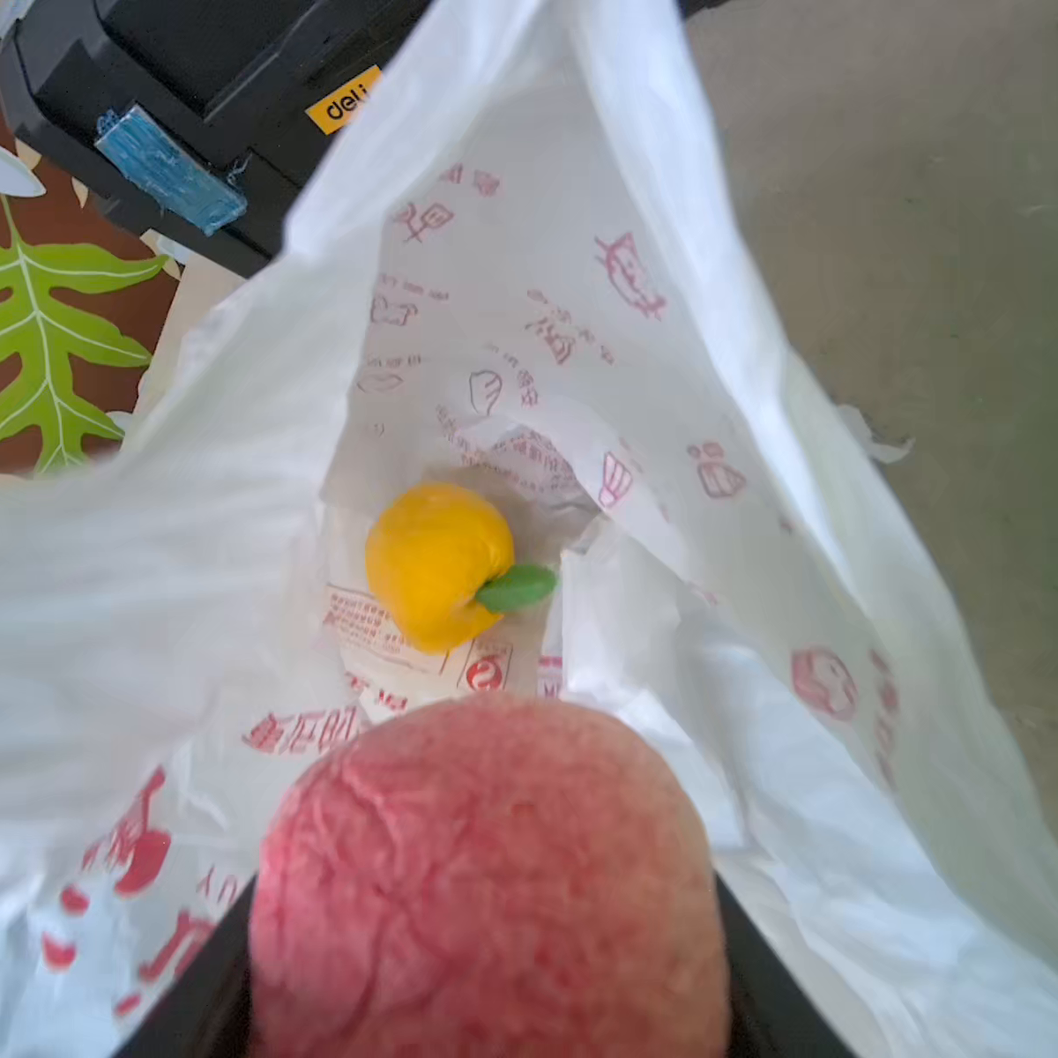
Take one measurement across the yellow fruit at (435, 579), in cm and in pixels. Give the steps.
Actual size ≈ 6.0 cm
Opposite edges: (392, 618), (505, 518)
Size in the image = √((505 - 392)² + (618 - 518)²) = 151 px
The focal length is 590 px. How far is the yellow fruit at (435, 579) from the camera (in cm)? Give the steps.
Depth = focal length · actual size / size in the image = 590 · 6.0 / 151 = 23.4 cm
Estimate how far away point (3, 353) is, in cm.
50.0
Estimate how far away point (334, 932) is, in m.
0.061
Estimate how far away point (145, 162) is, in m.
0.317
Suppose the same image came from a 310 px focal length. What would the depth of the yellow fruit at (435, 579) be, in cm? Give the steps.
Depth = focal length · actual size / size in the image = 310 · 6.0 / 151 = 12.3 cm
